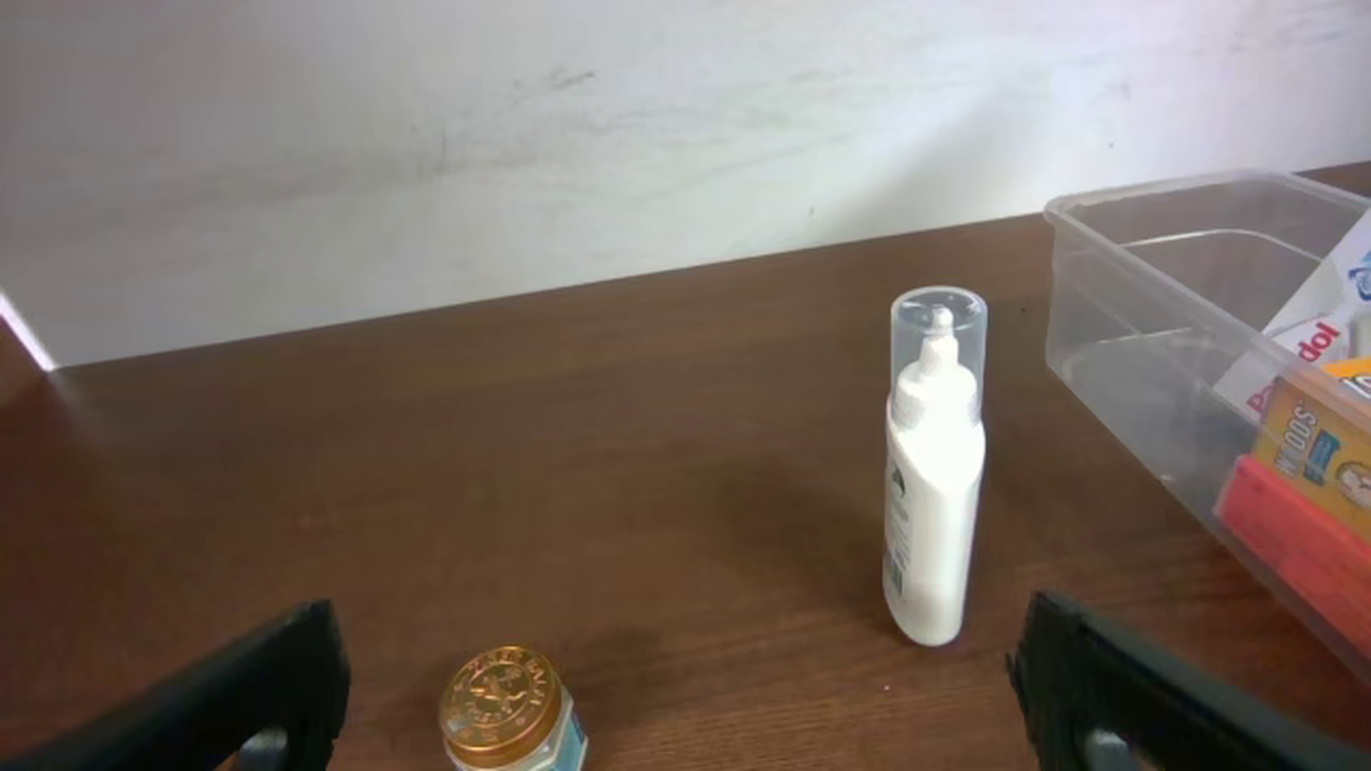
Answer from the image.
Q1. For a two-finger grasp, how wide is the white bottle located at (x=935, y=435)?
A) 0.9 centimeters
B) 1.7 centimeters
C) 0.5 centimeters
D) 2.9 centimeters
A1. D)

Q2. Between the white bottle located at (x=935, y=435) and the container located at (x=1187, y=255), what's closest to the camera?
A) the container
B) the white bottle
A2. B)

